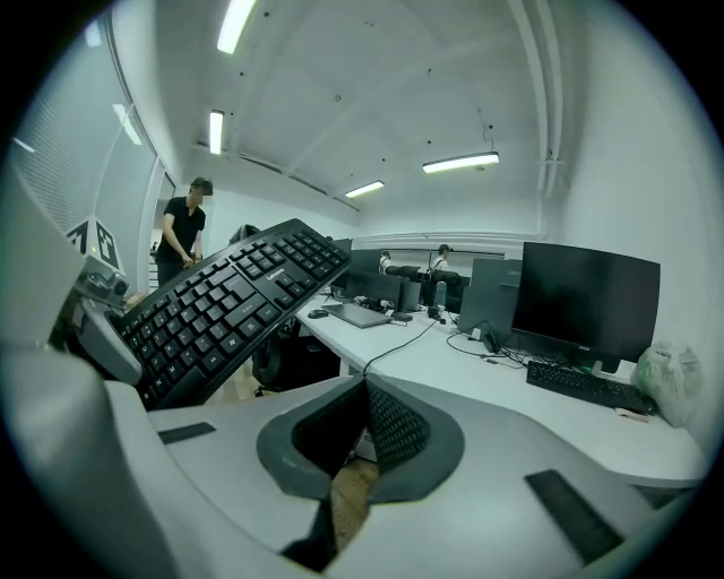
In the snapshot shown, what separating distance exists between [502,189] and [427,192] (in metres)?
1.674

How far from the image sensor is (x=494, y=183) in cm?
247.4

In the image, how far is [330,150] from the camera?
9.543 feet

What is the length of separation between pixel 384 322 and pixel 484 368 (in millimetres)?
508

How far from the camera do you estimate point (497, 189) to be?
2.474 meters

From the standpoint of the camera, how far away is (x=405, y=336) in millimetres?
724

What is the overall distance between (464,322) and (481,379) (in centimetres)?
42.8

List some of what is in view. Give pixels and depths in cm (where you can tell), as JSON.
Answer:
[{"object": "person", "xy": [182, 232]}, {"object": "keyboard", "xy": [227, 301], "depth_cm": 15.8}]

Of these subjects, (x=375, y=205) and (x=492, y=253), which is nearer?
(x=492, y=253)

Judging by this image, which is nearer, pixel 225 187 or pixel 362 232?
pixel 225 187

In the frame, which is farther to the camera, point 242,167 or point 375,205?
point 375,205

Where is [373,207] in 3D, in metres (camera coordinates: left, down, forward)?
(-0.285, -2.455, 4.818)

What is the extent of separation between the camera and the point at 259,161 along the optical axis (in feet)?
9.590

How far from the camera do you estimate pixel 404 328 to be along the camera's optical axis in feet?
2.720

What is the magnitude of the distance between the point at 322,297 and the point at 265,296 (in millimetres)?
1188

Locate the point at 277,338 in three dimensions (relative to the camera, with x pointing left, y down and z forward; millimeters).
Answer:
(413, 235, 749)

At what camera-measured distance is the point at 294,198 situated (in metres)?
3.844

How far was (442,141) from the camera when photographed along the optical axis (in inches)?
88.05
